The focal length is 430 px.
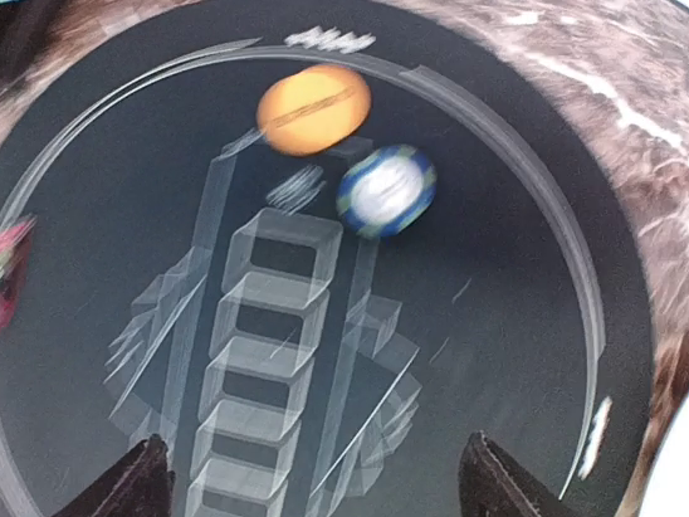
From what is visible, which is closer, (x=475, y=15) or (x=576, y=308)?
(x=576, y=308)

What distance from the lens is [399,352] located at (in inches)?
8.60

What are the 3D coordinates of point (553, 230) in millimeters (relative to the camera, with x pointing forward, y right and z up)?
(228, 121, 15)

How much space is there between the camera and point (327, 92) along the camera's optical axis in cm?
23.0

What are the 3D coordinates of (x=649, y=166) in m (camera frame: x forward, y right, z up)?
(0.238, 0.207, 0.060)

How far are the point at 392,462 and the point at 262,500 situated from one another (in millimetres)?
74

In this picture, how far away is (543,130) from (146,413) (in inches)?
11.15

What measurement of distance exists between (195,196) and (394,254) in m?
0.112

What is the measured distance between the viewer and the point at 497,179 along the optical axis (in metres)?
0.231

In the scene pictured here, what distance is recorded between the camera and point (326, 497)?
0.208 metres

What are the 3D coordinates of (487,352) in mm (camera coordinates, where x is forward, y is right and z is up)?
(220, 77, -50)

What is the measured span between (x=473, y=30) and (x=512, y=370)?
208mm

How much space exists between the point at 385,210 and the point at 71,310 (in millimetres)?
188

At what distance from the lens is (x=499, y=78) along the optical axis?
0.238 m

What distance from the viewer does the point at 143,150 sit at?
0.227 meters

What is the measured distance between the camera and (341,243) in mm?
224

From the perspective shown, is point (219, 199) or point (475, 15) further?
point (475, 15)

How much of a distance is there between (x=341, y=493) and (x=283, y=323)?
0.098 metres

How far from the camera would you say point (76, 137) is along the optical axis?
227mm

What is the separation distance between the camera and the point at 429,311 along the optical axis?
0.221 meters

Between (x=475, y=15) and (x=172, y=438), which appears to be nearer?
(x=172, y=438)
